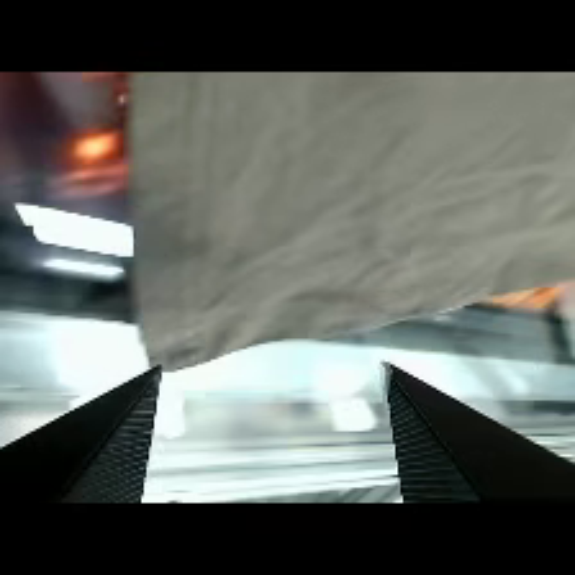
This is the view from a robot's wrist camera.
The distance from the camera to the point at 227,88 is 16cm.
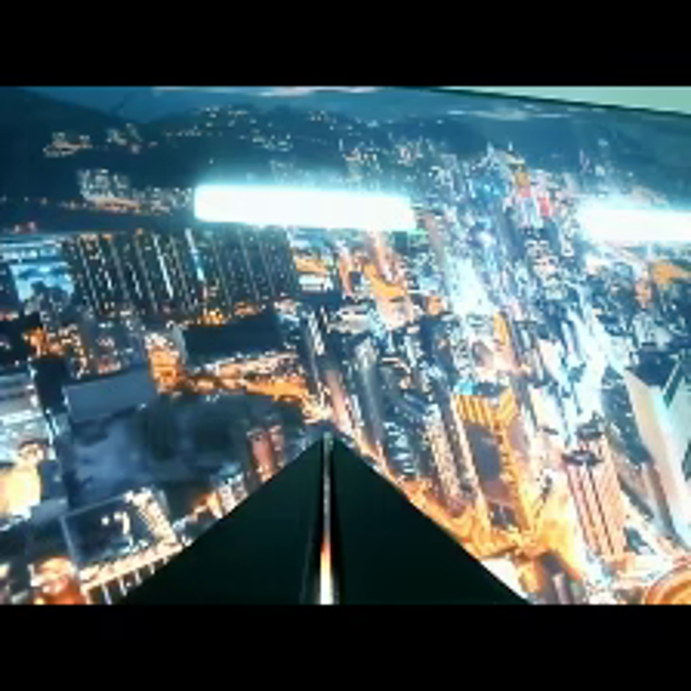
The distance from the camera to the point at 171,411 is 66cm.
